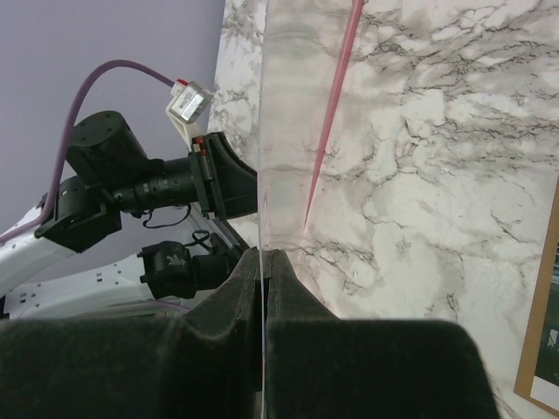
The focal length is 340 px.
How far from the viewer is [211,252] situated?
67.5 centimetres

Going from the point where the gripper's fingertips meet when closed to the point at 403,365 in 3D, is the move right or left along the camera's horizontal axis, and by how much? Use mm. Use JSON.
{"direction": "right", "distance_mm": 17}

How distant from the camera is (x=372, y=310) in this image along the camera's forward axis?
1.096 feet

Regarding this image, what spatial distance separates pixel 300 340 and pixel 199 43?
80.2 cm

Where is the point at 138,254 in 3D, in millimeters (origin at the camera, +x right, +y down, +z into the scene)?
(-231, 69, 551)

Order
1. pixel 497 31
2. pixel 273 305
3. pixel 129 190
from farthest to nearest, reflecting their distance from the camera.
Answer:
pixel 129 190
pixel 497 31
pixel 273 305

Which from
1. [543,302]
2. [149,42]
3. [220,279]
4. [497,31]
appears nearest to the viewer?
[543,302]

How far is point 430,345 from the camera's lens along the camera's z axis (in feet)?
0.105

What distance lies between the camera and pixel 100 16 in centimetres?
62.8

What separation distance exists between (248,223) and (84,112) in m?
0.412

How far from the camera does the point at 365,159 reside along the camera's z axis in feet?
1.129

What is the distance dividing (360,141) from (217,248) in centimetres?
40.4

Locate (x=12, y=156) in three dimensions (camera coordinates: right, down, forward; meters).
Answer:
(-0.511, -0.104, 0.643)

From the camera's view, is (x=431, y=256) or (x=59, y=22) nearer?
(x=431, y=256)

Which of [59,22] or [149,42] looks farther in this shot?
[149,42]

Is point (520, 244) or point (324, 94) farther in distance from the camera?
point (324, 94)

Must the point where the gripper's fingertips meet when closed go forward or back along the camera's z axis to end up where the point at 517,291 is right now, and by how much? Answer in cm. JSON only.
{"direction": "forward", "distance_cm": 7.5}

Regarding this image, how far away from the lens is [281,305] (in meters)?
0.084

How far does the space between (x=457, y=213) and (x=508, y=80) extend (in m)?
0.098

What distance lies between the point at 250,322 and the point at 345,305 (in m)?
0.313

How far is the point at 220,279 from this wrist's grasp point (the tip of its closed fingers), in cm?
46.9

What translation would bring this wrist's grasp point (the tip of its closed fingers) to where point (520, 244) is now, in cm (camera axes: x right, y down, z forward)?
(16.3, 0.2, 7.5)

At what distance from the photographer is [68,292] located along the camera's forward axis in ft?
1.636

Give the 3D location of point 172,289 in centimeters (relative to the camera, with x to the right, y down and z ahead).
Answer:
(-17.5, 12.5, 54.8)

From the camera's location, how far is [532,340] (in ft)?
0.705

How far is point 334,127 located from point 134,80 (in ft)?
1.655

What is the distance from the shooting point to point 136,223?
80.7 centimetres
